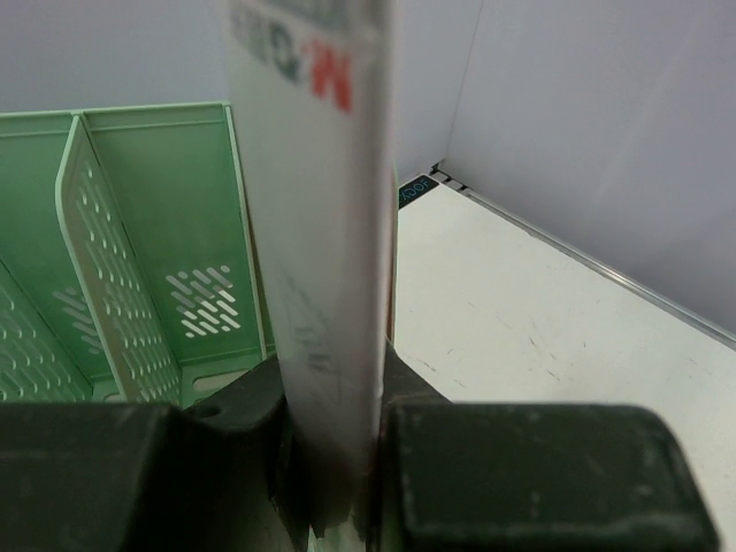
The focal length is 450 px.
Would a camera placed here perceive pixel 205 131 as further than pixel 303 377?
Yes

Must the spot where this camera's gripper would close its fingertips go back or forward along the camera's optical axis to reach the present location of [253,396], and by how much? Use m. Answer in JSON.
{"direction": "back", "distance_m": 0.065}

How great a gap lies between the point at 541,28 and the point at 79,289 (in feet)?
1.918

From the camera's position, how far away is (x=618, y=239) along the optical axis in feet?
2.044

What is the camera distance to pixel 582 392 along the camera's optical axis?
463 millimetres

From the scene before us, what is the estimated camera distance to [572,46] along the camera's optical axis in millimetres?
544

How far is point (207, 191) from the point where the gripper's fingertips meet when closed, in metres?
0.198

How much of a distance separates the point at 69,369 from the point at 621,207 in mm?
657

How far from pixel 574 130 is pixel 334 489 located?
24.83 inches

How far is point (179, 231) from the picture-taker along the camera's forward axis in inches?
12.68

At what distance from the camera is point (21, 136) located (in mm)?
246

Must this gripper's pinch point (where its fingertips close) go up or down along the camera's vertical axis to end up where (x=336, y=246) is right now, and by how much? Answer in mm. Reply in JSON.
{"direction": "up", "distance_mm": 21}

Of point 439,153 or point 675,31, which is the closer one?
point 675,31

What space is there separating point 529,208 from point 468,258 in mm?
183

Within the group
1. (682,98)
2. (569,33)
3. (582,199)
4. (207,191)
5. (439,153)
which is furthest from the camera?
(439,153)

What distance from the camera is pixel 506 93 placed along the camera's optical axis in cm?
62.9

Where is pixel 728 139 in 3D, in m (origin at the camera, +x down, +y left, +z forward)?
(-0.153, -0.401, 0.486)

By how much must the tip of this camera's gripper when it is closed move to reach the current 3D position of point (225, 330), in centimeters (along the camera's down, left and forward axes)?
(3.0, 11.9, 27.1)

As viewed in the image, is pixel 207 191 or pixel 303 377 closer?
pixel 303 377

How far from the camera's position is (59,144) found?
255mm

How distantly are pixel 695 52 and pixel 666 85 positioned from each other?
0.125 feet

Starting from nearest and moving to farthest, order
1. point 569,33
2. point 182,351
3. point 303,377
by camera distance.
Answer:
point 303,377, point 182,351, point 569,33

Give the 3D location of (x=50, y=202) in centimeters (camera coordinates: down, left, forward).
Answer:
(-4.8, 19.4, 28.0)

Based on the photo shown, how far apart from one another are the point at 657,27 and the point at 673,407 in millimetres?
403

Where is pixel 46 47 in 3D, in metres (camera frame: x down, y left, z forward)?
(-0.148, 0.199, 0.284)

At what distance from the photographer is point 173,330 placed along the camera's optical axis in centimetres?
39.5

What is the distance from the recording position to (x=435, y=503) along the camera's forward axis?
0.099 feet
